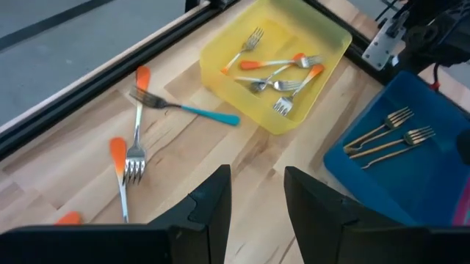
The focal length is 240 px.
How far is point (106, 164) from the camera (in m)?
0.32
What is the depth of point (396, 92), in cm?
47.1
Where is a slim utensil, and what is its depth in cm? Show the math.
Position in the image: (150, 100)
Edge pixels: (130, 94), (238, 123)
Size in the image = sqrt((238 - 130)^2 + (123 - 94)^2) = 112 px
True size ≈ 17.7 cm
Distance = focal length * true size / size in the image = 240 * 17.7 / 112 = 37.9 cm
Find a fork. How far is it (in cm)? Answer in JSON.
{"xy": [248, 46], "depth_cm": 46.0}
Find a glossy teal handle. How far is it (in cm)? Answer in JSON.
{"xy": [230, 119], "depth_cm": 39.0}
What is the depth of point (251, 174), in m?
0.36
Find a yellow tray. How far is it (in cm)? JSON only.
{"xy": [301, 31], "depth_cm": 50.3}
